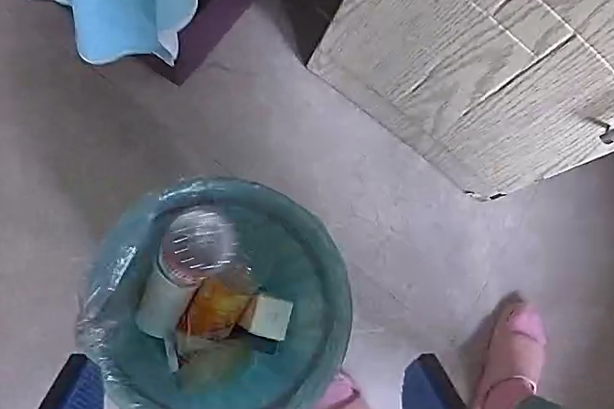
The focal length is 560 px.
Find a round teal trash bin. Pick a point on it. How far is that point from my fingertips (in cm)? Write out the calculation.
Where the fingertips would meet: at (251, 384), depth ≈ 13.1 cm
Round teal trash bin: at (284, 242), depth ≈ 57.6 cm
Ahead = object depth - fingertip depth = 57.6 - 13.1 = 44.5 cm
Right of the fingertips ≈ 3.3 cm
Down from the fingertips ≈ -2.9 cm
Distance = √(ahead² + right² + down²) = √(44.5² + 3.3² + (-2.9)²) = 44.7 cm
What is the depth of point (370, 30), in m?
0.62
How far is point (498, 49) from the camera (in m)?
0.51
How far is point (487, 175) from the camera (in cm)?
73.0
